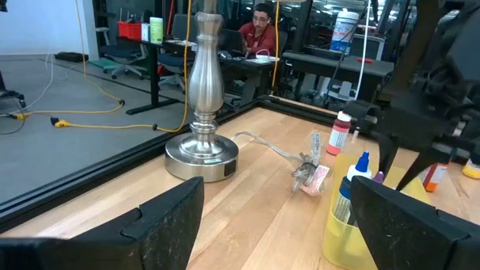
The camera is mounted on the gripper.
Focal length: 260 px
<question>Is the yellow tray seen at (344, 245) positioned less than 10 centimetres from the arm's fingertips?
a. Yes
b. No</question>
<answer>b</answer>
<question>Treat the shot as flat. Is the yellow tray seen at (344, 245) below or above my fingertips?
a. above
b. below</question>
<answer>b</answer>
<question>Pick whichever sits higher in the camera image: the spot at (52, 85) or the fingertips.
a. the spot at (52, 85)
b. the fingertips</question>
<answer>a</answer>
